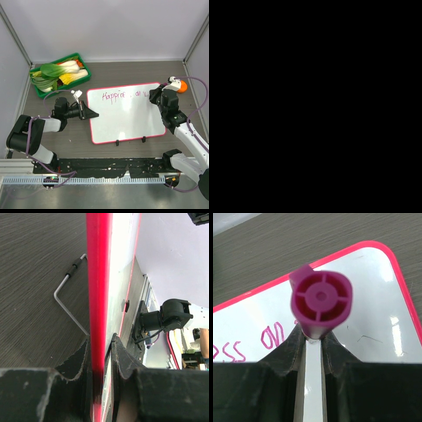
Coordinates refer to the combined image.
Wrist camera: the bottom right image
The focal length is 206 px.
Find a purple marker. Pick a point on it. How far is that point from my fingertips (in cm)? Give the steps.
Where the fingertips would meet: at (313, 329), depth ≈ 14.9 cm
Purple marker: at (321, 302), depth ≈ 5.5 cm
Ahead = object depth - fingertip depth = 5.5 - 14.9 = -9.4 cm
Right of the fingertips ≈ 0.4 cm
Down from the fingertips ≈ -1.9 cm
Total distance = √(ahead² + right² + down²) = √((-9.4)² + 0.4² + (-1.9)²) = 9.6 cm
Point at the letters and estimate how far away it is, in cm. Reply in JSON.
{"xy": [271, 336], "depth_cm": 21.0}
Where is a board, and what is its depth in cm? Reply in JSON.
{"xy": [374, 294], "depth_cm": 18.1}
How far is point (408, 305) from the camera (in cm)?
17.7
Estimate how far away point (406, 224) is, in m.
0.362
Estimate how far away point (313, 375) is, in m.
0.206
